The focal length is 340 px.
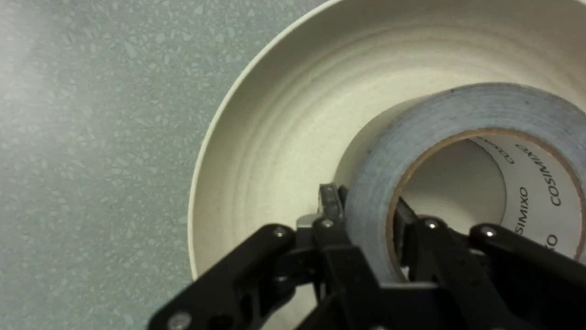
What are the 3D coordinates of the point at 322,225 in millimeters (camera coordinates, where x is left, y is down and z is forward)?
(-10, 22, 125)

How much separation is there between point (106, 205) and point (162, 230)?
0.127 feet

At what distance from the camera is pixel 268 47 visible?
160 mm

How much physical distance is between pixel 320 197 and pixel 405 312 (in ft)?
0.243

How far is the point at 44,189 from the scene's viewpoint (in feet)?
0.697

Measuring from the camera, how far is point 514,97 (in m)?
0.133

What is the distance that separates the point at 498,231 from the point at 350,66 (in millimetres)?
111

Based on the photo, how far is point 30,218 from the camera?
21.5 cm

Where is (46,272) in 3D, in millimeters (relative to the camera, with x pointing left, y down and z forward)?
(162, 69, 219)

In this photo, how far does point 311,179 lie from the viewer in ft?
0.648

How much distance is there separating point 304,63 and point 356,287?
0.124m

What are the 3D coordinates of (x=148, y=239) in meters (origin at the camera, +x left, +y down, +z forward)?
(0.093, 0.047, 0.213)

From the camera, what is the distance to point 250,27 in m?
0.195

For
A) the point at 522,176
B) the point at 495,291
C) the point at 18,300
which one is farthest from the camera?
the point at 18,300

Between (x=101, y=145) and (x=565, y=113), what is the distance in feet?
0.785

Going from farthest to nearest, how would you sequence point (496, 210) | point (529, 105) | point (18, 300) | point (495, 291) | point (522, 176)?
point (18, 300), point (496, 210), point (522, 176), point (529, 105), point (495, 291)

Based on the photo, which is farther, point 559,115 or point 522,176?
point 522,176

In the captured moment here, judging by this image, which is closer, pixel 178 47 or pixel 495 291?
pixel 495 291

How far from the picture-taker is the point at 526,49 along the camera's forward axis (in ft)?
0.576

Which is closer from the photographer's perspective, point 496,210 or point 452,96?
point 452,96

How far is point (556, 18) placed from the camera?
6.34 inches

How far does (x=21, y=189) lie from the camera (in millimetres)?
213

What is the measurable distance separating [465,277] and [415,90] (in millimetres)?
126
